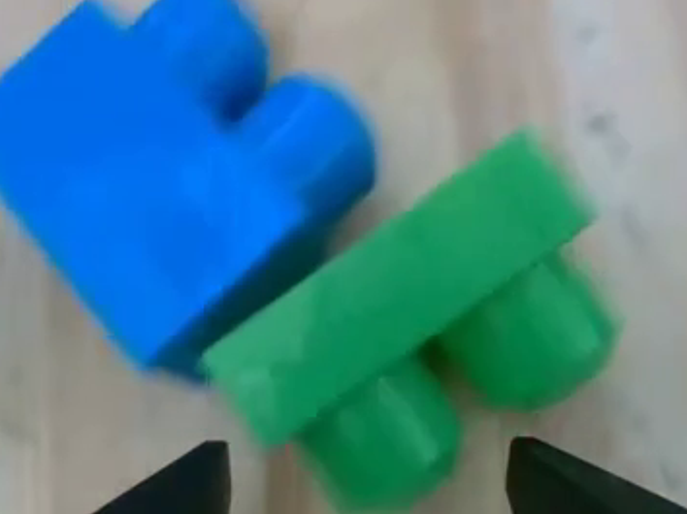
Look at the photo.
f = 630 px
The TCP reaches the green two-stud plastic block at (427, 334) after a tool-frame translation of 10 millimeters to the right, 23 millimeters up and 1 millimeter forward.
